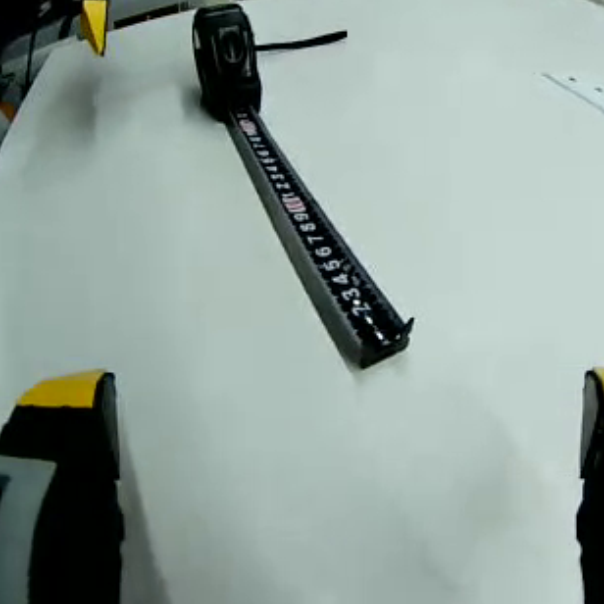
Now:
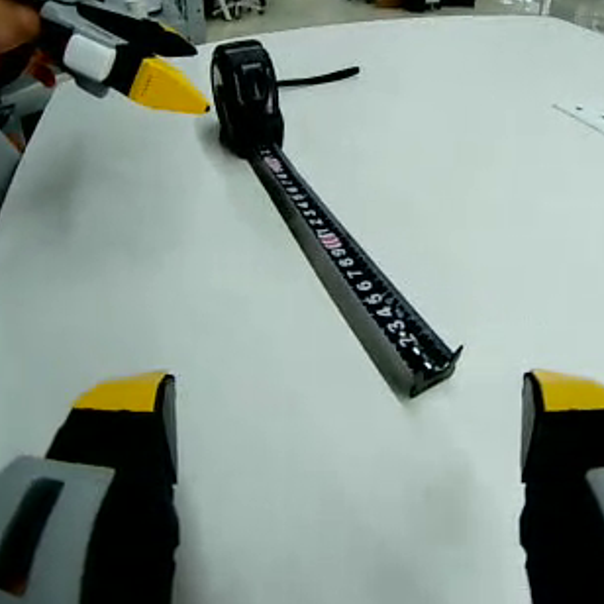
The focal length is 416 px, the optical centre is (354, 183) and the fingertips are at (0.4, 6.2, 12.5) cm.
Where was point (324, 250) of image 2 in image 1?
[287, 214]
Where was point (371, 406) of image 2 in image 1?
[322, 379]
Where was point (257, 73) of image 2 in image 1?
[234, 36]
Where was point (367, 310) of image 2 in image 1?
[323, 277]
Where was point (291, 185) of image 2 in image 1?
[263, 148]
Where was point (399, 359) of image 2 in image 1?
[349, 329]
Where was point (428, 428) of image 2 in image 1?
[377, 401]
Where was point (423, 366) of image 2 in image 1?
[374, 337]
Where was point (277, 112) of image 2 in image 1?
[255, 75]
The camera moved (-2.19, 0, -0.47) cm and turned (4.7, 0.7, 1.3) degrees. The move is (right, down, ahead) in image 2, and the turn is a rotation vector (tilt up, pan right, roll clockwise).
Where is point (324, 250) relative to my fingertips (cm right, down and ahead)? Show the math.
Match in image 1: (287, 214)
Lens distortion: small
With the camera's turn undone = (287, 214) rotated by (-4.7, -0.7, -1.3) degrees = (282, 250)
Parallax in x = 282 - 324 = -42 px
Pixels from centre = 282 - 354 = -72 px
Depth = (focal length × move right - pixels from centre × move ahead) / parallax = (416 × (-2.19) - (-72) × (-0.47)) / (-42) = (-911.04 - 33.84) / (-42) = -944.88 / (-42) = 22.5 cm
Right of the camera = (x - centre x) × depth / focal length = (324 - 354) × 22.5 / 416 = -1.6 cm
Down from the camera = (y - centre y) × depth / focal length = (250 - 183) × 22.5 / 416 = 3.6 cm
From the fingertips = (right, down, depth) - fingertips = (-1.6, 3.6, 22.5) - (0.4, 6.2, 12.5) = (-2.0, -2.6, 10.0) cm
Is that point where the fingertips would close? no
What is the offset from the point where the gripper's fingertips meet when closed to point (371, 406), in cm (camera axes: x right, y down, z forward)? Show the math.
Match in image 1: (322, 379)
Lens distortion: too large to triangulate
Estimated depth ≈ 16.4 cm
Right of the camera ≈ 0.7 cm
Down from the camera ≈ 9.8 cm
From the fingertips = (right, down, depth) - fingertips = (0.7, 9.8, 16.4) - (0.4, 6.2, 12.5) = (0.3, 3.6, 3.9) cm
Is that point where the fingertips would close? no
